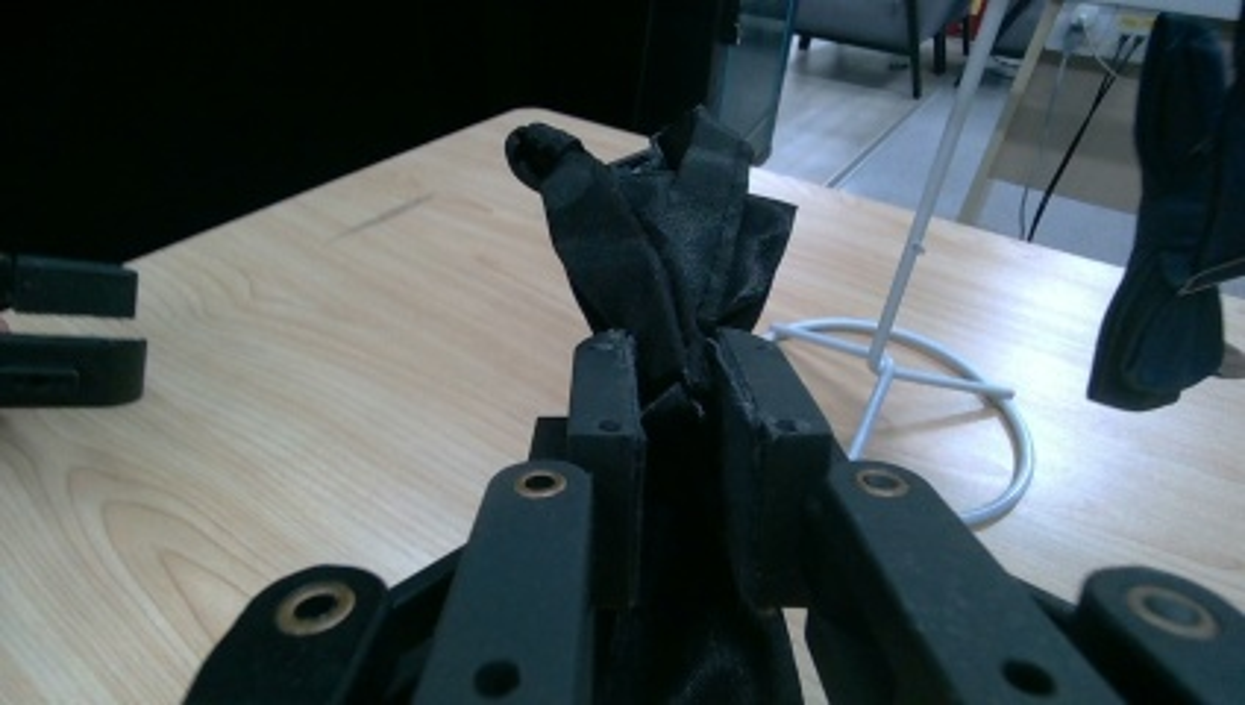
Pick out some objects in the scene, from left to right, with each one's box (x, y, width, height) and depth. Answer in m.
1. white wire stand: [769, 3, 265, 523], 0.349 m
2. dark blue fabric item: [1086, 15, 141, 396], 0.188 m

